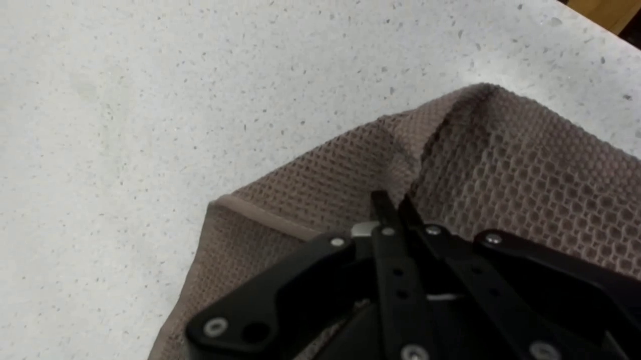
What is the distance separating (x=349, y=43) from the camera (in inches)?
7.74

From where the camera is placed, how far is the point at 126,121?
25.8cm

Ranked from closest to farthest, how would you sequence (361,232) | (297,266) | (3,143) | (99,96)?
(297,266)
(361,232)
(99,96)
(3,143)

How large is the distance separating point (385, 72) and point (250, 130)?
85mm

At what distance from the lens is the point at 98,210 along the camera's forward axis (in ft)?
0.863

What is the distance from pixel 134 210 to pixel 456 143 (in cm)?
21.0

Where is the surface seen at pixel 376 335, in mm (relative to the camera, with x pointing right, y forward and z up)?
(11, 80, -35)

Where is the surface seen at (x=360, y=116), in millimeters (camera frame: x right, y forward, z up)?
(19, 191, 31)

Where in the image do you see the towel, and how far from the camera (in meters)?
[555,195], 0.148 meters

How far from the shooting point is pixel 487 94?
15.8 centimetres

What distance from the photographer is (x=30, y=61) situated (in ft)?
1.011

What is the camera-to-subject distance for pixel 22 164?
0.302m

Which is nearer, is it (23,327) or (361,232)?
(361,232)

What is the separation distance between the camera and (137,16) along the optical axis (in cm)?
26.2

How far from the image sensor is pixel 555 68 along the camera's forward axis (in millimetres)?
158

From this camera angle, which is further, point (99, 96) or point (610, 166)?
point (99, 96)

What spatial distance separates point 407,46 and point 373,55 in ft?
0.059
